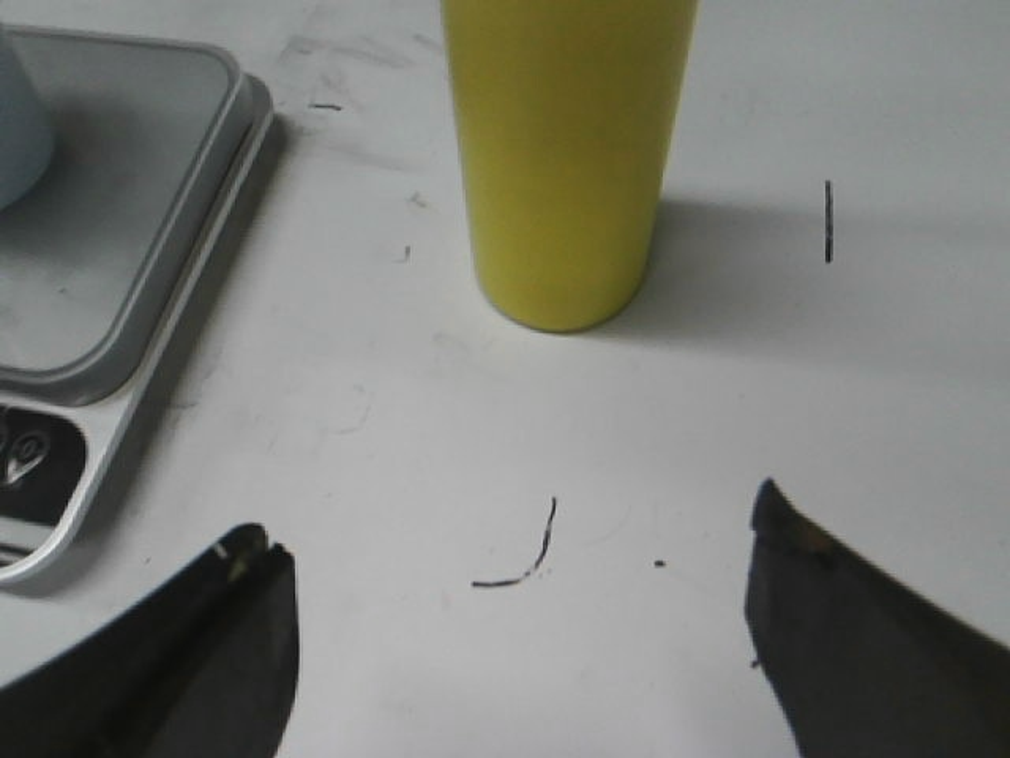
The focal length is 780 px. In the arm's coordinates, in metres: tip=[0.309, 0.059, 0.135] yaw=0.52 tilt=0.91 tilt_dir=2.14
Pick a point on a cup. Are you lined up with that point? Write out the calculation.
Cup: at (565, 86)
Where the gripper would land if lowered vertically: (547, 700)
Offset right in the picture ≈ 0.012 m
Offset up in the picture ≈ 0.114 m
Picture right, in the arm's axes = (cos(yaw), sin(yaw)) = (cos(0.52), sin(0.52)) = (0.868, 0.497)
Picture up, in the arm's axes = (-sin(yaw), cos(yaw)) = (-0.497, 0.868)
Move = offset right × picture right + offset up × picture up = 0.012 × (0.868, 0.497) + 0.114 × (-0.497, 0.868) = (-0.046, 0.105) m
Goal = tip + move = (0.309, 0.059) + (-0.046, 0.105) = (0.263, 0.164) m
Length of the move = √((-0.046)² + 0.105²) = 0.115 m
Lined up (within 0.02 m)? 0.115 ≥ 0.02, so no
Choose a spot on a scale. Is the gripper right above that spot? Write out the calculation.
Scale: at (160, 122)
Where the gripper would land if lowered vertically: (547, 700)
Offset right in the picture ≈ -0.130 m
Offset up in the picture ≈ 0.189 m
Picture right, in the arm's axes = (cos(yaw), sin(yaw)) = (cos(0.52), sin(0.52)) = (0.868, 0.497)
Picture up, in the arm's axes = (-sin(yaw), cos(yaw)) = (-0.497, 0.868)
Move = offset right × picture right + offset up × picture up = -0.130 × (0.868, 0.497) + 0.189 × (-0.497, 0.868) = (-0.207, 0.099) m
Goal = tip + move = (0.309, 0.059) + (-0.207, 0.099) = (0.102, 0.158) m
Length of the move = √((-0.207)² + 0.099²) = 0.229 m
Lined up (within 0.02 m)? 0.229 ≥ 0.02, so no
